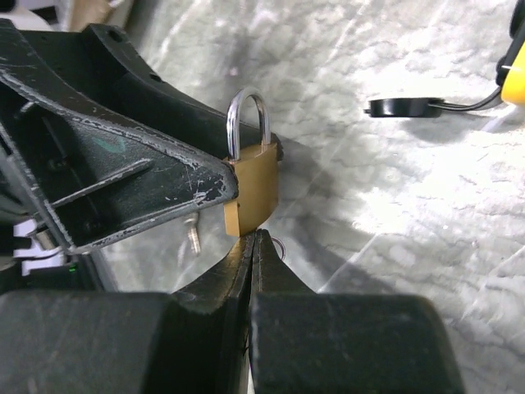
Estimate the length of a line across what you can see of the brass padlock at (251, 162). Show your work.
True size ~ 5.8 cm
Edges: (251, 87), (251, 231)
Apparent size = 231 - 87 = 144 px
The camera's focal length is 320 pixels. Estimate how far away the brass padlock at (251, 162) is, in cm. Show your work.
Distance from the camera = focal length * true size / apparent size = 320 * 5.8 / 144 = 12.9 cm
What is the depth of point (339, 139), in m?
0.144
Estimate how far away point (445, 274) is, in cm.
10.9
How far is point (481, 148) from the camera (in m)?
0.102
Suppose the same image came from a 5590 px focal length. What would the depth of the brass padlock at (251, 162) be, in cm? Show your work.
Distance from the camera = focal length * true size / apparent size = 5590 * 5.8 / 144 = 225.2 cm
